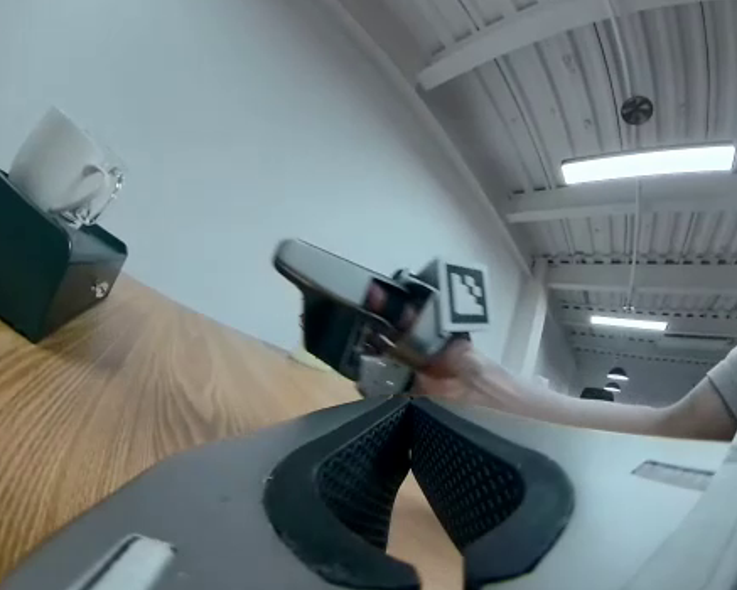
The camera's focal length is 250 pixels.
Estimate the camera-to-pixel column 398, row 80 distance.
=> Roughly 1.40 metres.
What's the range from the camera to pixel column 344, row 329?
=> Roughly 0.22 metres.
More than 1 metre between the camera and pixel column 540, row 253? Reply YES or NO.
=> YES.
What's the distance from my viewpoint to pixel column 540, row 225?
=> Roughly 2.60 metres.
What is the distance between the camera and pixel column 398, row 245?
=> Roughly 1.67 metres.
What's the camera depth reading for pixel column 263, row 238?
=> Roughly 1.18 metres.
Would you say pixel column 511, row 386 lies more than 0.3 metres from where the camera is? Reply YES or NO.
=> NO.
